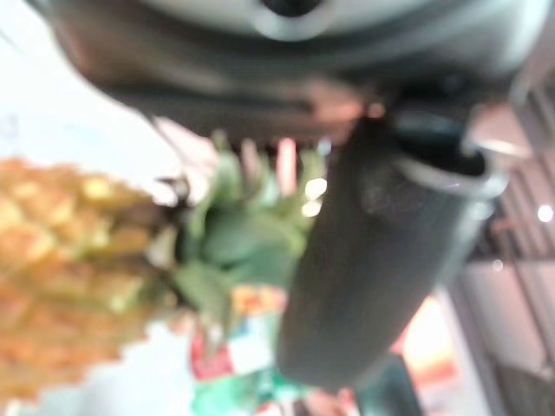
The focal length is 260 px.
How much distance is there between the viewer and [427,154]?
5.1cm

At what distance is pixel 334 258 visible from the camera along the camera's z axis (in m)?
0.063

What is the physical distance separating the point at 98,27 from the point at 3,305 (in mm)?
107

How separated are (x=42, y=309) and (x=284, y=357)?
9.0cm

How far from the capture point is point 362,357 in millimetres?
76

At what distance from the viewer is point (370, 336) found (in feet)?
0.231

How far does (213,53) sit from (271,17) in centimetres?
1.1

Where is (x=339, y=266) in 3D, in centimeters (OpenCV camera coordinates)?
(1.2, 1.2, 6.3)

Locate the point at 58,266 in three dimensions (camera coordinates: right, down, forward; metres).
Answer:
(-0.086, 0.018, 0.098)

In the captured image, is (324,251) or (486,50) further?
(324,251)

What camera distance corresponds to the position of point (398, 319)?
2.59 inches

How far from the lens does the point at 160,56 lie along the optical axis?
43mm

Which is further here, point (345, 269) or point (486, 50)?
point (345, 269)

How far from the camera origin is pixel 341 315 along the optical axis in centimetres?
6.9

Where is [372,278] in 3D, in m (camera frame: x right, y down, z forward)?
(0.019, 0.014, 0.061)

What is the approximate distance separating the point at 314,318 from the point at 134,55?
0.230 feet

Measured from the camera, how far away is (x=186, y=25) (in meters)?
0.038

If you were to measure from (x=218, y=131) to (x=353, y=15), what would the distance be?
0.036 meters

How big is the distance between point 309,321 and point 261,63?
0.209ft

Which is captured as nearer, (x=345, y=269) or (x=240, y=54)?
(x=240, y=54)

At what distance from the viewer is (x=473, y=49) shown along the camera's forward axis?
0.137 ft
